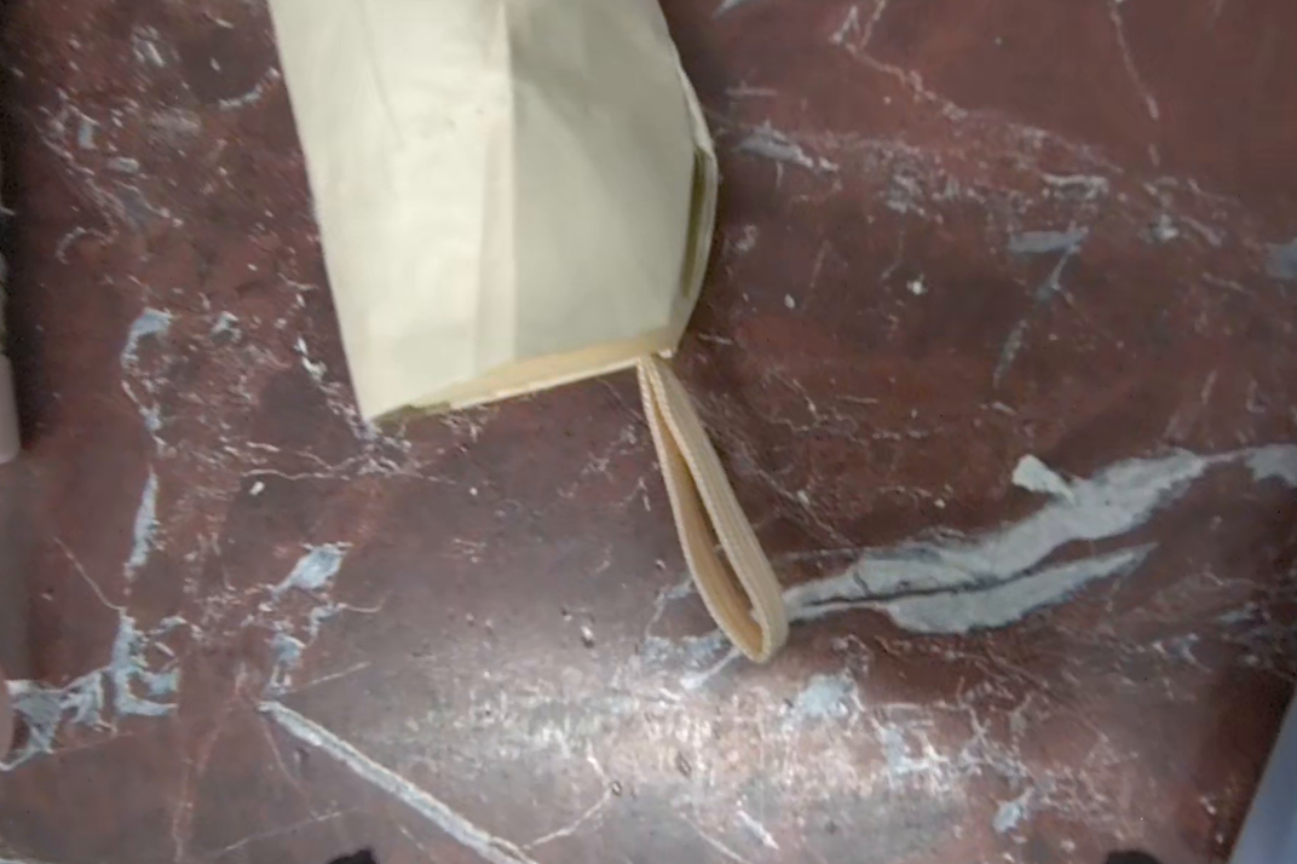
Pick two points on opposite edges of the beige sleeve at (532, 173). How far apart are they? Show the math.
Physical size ≈ 6.6 cm
Edge pixels: (319, 227), (707, 129)
Size in pixels = sqrt((707 - 319)^2 + (227 - 129)^2) = 400 px
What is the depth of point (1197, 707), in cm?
14.6
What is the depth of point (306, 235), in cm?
17.4
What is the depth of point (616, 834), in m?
0.169
